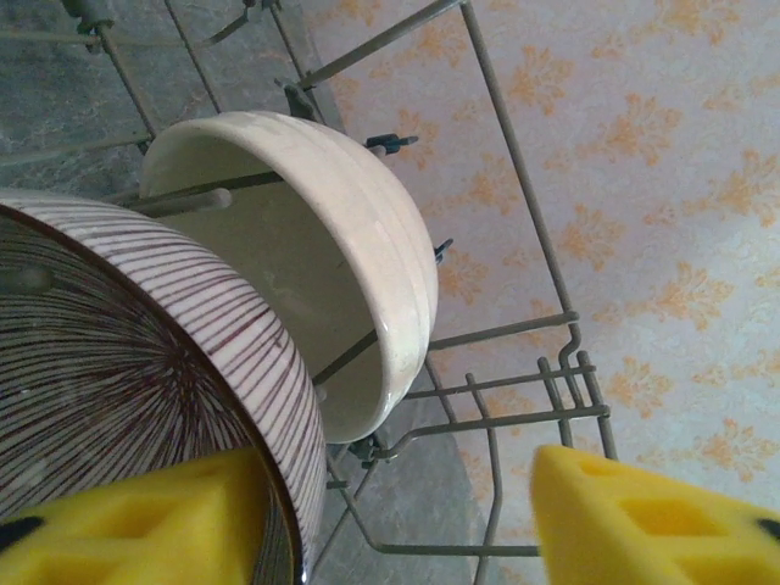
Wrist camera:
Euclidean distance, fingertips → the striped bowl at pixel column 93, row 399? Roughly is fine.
0.09 metres
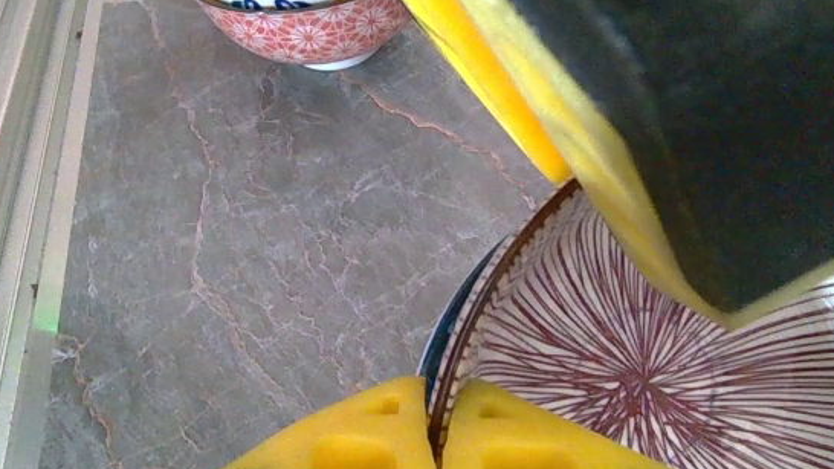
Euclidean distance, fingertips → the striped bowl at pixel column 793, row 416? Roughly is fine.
0.08 metres
